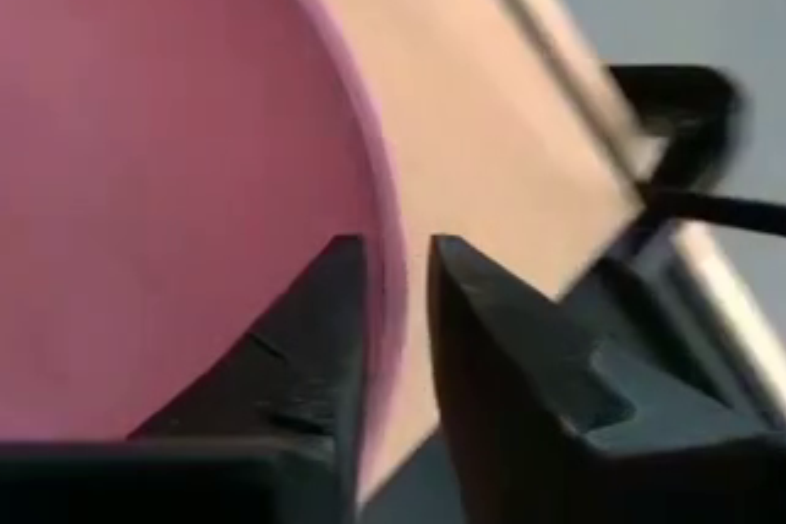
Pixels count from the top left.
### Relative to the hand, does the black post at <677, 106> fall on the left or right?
right

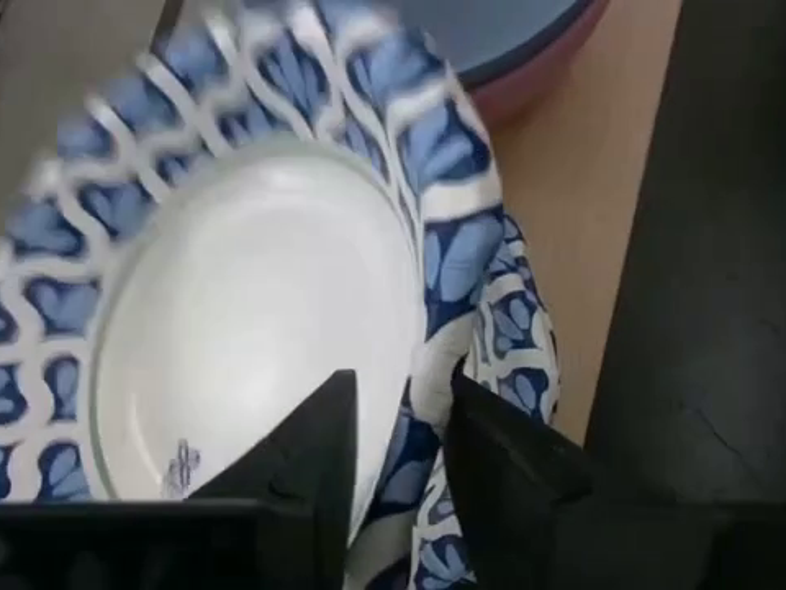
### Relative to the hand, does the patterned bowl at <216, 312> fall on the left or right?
left

